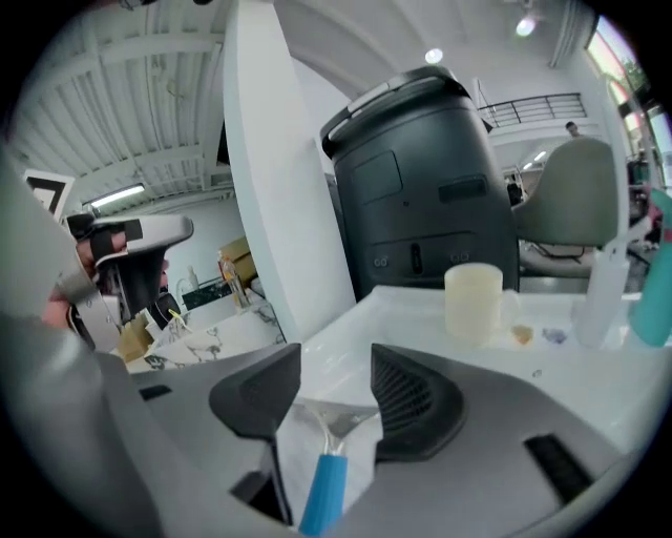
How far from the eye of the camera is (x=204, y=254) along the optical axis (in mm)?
2781

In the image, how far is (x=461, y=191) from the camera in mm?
298

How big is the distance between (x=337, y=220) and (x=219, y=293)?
1.20m

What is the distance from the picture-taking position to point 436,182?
0.33 m

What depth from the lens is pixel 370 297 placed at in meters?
0.38

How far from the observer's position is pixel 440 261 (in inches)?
14.83

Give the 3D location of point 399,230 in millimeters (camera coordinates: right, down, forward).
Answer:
(181, -104, 428)

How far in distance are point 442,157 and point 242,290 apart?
83.0 centimetres

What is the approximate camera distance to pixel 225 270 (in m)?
0.70

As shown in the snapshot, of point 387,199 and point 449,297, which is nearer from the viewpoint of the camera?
point 449,297

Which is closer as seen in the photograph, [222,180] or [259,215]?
[259,215]

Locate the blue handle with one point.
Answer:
(323, 490)

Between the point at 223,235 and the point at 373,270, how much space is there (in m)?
3.69

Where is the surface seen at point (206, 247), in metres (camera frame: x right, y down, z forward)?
(-2.754, -0.417, 2.809)

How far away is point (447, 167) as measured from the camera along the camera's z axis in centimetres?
29.7

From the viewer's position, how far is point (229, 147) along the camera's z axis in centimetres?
41.2

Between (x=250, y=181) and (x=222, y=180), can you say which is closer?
(x=250, y=181)

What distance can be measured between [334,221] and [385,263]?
211mm
